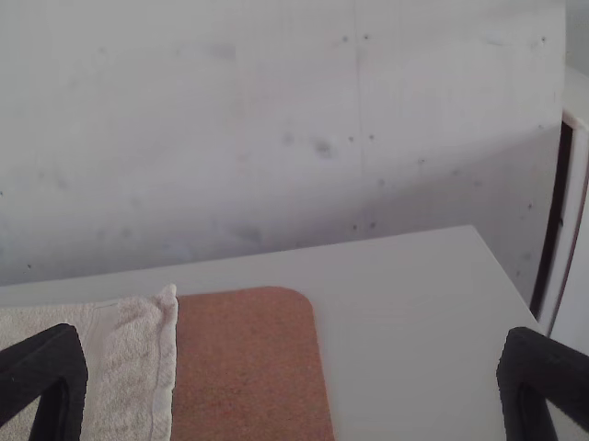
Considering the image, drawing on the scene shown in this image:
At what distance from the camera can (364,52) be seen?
0.816 metres

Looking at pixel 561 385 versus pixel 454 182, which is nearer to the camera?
pixel 561 385

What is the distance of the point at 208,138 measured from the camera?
867mm

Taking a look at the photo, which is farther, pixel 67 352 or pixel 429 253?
pixel 429 253

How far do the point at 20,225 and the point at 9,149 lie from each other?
0.569 feet

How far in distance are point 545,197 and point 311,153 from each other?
57.1cm

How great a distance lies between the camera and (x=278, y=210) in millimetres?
972

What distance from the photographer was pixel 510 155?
3.200 ft

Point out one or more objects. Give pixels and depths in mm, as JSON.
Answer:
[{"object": "towel", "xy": [130, 367], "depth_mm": 360}]

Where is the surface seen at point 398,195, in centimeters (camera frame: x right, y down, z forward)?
(19.3, -7.3, 99.3)

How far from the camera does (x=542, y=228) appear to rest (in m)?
1.110

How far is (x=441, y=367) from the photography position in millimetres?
382

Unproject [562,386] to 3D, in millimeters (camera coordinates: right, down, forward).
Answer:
(44, 26, 71)

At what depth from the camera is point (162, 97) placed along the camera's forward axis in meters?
0.810

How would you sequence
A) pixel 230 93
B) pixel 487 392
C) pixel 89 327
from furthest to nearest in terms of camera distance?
pixel 230 93 > pixel 89 327 > pixel 487 392

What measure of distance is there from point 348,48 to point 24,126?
0.602 m

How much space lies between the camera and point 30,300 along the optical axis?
497 mm

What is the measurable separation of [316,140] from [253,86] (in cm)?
15.3
